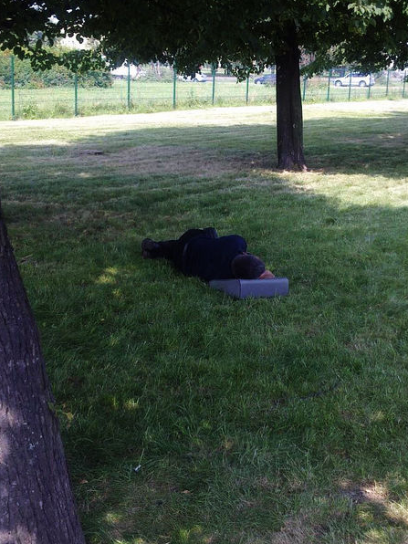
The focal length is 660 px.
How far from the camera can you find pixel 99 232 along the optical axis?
317 inches

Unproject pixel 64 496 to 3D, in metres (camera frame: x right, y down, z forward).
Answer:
(-0.57, 0.91, 2.70)

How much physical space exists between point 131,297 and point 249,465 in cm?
258

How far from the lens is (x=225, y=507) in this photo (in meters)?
3.17

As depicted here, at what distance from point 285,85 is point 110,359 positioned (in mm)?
9310

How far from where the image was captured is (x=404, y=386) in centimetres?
427

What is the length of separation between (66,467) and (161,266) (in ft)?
12.9

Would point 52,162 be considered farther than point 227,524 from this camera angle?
Yes

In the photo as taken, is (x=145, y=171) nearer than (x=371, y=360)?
No

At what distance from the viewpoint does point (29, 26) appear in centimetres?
599

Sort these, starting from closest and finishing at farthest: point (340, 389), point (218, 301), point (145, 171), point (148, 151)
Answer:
point (340, 389), point (218, 301), point (145, 171), point (148, 151)

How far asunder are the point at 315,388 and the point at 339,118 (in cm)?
2592

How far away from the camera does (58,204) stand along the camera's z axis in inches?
383

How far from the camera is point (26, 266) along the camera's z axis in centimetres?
660

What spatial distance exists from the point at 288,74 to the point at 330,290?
7693 mm

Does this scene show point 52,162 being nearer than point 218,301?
No

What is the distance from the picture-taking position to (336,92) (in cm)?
4751

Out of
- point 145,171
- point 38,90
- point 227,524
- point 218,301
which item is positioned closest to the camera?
point 227,524

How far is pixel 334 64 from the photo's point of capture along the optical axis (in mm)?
14871

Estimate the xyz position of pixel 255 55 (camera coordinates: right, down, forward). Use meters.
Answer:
(0.76, -3.23, 9.71)

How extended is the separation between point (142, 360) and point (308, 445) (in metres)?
1.42

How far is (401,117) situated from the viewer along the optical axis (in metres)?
28.7

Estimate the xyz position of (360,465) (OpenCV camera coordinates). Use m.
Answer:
(0.81, 1.00, 3.48)
